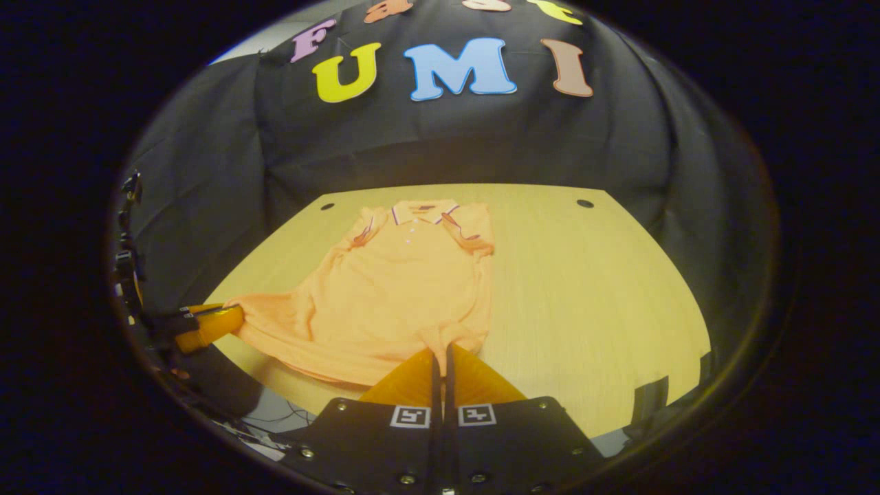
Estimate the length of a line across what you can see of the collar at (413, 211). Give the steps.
Physical size ≈ 15.8 cm
Edges: (392, 213), (452, 210)
Apparent size = √((452 − 392)² + (213 − 210)²) = 60 px
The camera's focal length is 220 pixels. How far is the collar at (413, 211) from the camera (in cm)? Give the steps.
Depth = focal length × physical size ÷ apparent size = 220 × 15.8 ÷ 60 = 57.9 cm
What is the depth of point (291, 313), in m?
0.29
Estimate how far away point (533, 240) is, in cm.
41.7
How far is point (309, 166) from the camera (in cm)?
76.7
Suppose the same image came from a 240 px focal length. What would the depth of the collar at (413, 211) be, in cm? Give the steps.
Depth = focal length × physical size ÷ apparent size = 240 × 15.8 ÷ 60 = 63.2 cm
